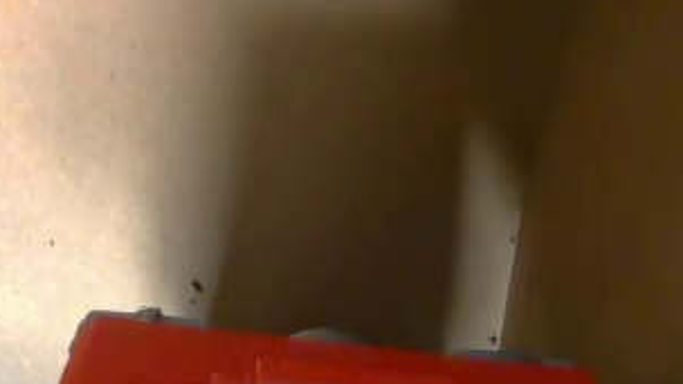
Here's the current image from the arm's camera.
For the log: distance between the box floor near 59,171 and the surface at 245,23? 5.4 centimetres
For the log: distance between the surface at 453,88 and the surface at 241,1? 5.2 centimetres
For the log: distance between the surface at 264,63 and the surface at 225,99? 1.2 centimetres
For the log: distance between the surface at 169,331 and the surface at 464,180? 10.0 centimetres
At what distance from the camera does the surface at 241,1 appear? 16.6 centimetres
